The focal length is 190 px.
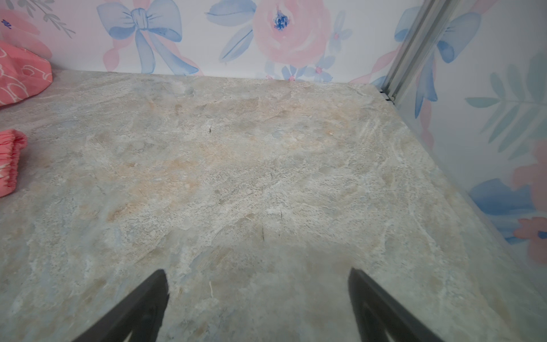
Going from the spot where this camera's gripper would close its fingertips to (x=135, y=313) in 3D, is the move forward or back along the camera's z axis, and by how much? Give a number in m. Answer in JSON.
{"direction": "back", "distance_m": 0.019}

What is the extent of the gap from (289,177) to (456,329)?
174 millimetres

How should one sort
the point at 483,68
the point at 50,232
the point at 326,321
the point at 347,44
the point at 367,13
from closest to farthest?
the point at 326,321 < the point at 50,232 < the point at 483,68 < the point at 367,13 < the point at 347,44

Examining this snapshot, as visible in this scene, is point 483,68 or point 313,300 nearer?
point 313,300

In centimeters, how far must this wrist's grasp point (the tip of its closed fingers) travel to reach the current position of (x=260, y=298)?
7.0

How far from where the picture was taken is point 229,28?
1.163 feet

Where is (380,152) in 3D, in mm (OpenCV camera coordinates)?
(166, -23, 262)

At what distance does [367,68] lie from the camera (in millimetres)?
404

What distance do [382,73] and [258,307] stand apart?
18.76 inches

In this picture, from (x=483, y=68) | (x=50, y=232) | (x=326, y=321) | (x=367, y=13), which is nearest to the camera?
(x=326, y=321)

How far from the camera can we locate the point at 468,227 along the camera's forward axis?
0.647 ft

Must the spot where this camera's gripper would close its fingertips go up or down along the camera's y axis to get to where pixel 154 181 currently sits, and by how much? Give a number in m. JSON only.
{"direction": "up", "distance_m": 0.039}

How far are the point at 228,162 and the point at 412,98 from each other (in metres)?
0.396

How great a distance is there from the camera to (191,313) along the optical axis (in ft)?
0.465

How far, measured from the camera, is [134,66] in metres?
0.396

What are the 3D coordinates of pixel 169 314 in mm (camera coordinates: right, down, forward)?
(-66, 99, 141)

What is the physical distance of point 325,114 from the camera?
313mm

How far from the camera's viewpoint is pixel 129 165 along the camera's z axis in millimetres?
227

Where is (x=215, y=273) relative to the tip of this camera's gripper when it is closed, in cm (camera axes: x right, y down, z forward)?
(-3.5, 3.0, 6.5)

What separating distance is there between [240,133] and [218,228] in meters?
0.136

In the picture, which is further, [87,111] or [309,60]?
[309,60]

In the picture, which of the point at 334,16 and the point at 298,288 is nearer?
the point at 298,288

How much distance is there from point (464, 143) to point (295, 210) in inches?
11.75

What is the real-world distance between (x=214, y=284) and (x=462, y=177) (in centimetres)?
38.0

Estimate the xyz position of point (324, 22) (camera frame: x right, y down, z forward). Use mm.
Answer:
(118, -253, 348)

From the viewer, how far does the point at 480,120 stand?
27.0 cm

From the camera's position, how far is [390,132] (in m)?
0.291
